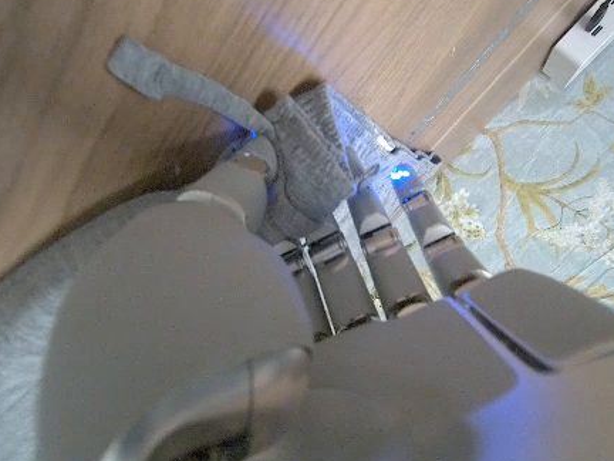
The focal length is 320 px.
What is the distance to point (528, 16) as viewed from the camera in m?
0.287

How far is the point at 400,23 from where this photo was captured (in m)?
0.170

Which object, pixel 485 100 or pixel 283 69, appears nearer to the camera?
pixel 283 69

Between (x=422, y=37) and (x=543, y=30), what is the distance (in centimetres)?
27.0

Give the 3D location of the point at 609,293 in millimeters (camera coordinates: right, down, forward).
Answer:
(439, 84, 430)

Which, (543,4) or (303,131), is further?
(543,4)

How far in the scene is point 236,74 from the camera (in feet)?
0.415

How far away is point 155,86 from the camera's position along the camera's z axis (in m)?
0.108

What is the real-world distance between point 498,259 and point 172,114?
52.8 cm

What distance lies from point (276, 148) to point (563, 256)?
1.714 feet

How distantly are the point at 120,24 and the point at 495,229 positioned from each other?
0.548m

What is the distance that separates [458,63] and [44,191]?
28.1 centimetres

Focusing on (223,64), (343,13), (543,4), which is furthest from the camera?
(543,4)

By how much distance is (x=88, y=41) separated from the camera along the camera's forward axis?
0.292ft

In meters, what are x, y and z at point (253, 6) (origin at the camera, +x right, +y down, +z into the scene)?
(-0.018, -0.069, 0.112)

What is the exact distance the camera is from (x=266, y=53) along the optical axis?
129mm

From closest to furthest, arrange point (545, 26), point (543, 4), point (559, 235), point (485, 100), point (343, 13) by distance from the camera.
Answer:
point (343, 13)
point (543, 4)
point (545, 26)
point (485, 100)
point (559, 235)

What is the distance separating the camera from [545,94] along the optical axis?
485mm

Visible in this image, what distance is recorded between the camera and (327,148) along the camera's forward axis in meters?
0.131

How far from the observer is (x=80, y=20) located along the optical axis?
85mm

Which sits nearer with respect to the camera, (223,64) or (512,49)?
(223,64)

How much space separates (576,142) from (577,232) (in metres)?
0.126

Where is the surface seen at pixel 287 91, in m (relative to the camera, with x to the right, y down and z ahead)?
(-0.008, -0.059, 0.150)
